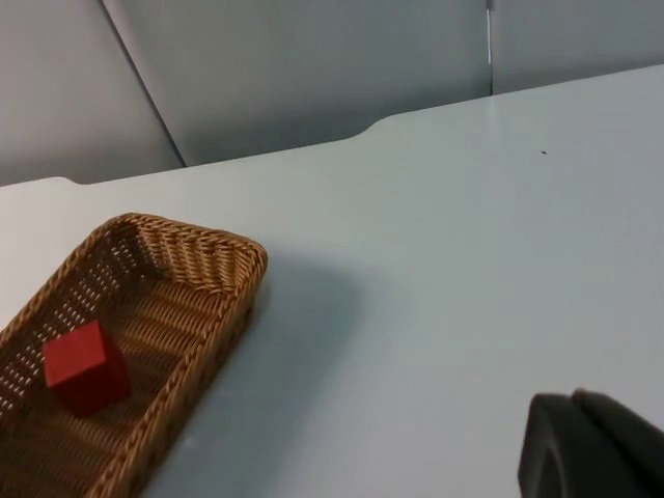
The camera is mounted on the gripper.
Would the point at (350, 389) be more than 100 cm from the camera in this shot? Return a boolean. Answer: False
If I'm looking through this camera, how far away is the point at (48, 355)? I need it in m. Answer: 0.535 m.
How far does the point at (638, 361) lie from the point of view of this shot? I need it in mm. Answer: 479 mm.
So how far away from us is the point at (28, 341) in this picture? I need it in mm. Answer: 570 mm.
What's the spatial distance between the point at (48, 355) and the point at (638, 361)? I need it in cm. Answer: 47.1 cm.
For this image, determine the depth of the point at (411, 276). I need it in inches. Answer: 23.1 in.
